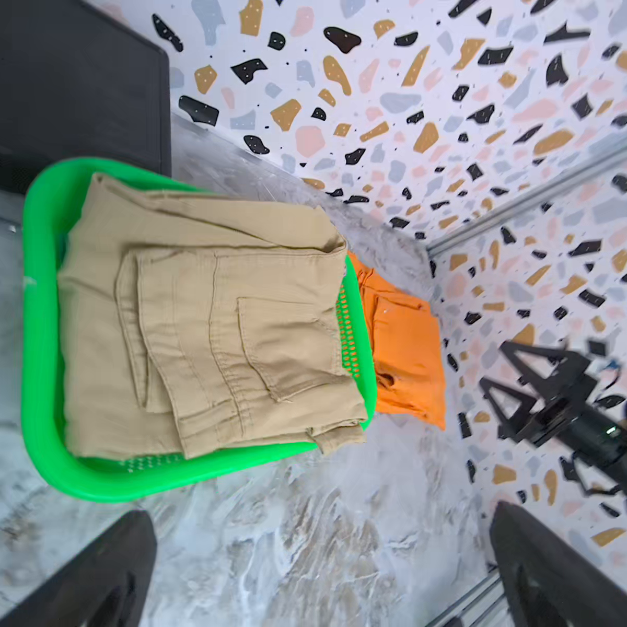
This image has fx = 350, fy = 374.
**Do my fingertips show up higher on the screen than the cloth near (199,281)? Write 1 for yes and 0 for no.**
0

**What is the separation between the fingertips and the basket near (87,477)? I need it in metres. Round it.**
0.23 m

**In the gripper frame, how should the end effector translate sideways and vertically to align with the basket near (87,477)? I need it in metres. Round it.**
left by 0.16 m and down by 0.11 m

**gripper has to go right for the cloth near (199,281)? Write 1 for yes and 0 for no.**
0

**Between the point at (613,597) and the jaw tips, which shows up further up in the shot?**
the jaw tips

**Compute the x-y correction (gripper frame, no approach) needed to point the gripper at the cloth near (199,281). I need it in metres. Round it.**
left by 0.12 m and down by 0.04 m

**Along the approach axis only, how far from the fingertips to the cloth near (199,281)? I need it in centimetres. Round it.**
25 cm

